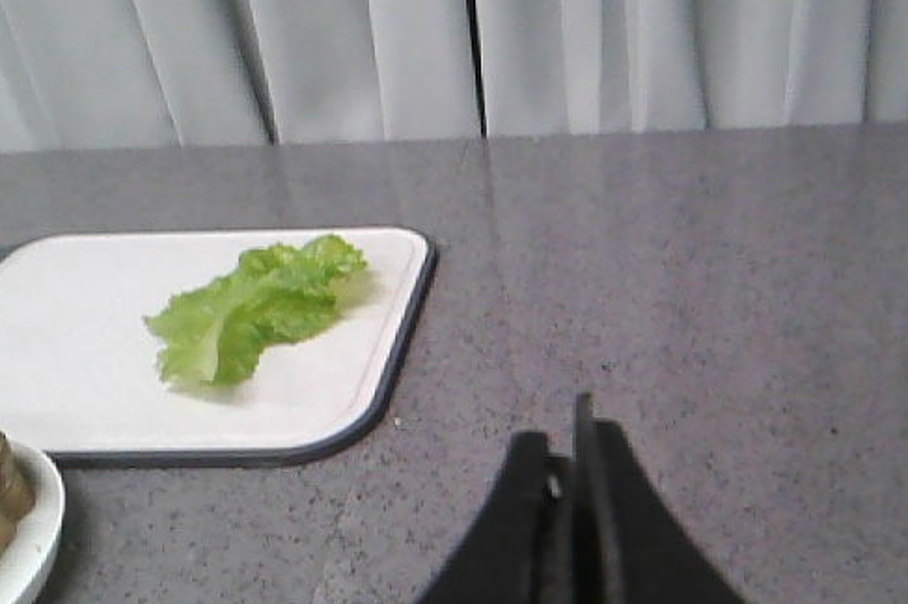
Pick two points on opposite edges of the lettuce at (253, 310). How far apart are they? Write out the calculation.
Real size: about 13.8 cm
Endpoints: (159, 370), (355, 248)
Size in the image = sqrt((355 - 159)^2 + (370 - 248)^2) = 231 px
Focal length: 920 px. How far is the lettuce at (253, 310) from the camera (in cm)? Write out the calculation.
Distance from the camera = focal length * real size / size in the image = 920 * 13.8 / 231 = 55.0 cm
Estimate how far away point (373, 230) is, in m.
0.663
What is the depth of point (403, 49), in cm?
78.8
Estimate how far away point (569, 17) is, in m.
0.774
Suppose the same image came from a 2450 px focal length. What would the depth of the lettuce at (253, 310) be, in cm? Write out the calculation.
Distance from the camera = focal length * real size / size in the image = 2450 * 13.8 / 231 = 146.4 cm
